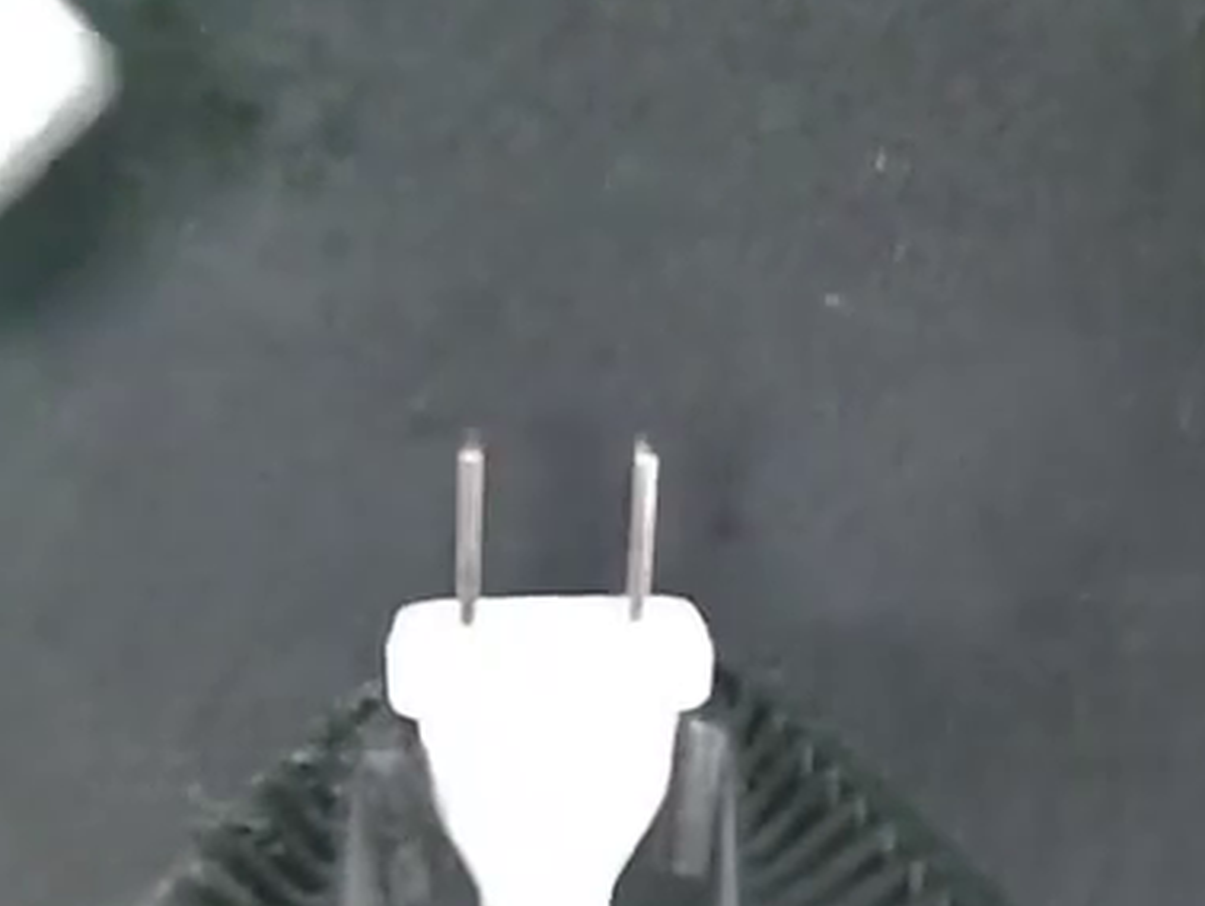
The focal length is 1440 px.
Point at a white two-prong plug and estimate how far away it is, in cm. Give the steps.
Location: (543, 700)
Endpoints: (390, 697), (669, 787)
Span in the image = √((669 − 390)² + (787 − 697)²) = 293 px
Physical span ≈ 2.3 cm
Distance from the camera = focal length × physical span ÷ span in the image = 1440 × 2.3 ÷ 293 = 11.3 cm
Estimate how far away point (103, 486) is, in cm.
11.5
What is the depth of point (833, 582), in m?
0.134
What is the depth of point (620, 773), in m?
0.114
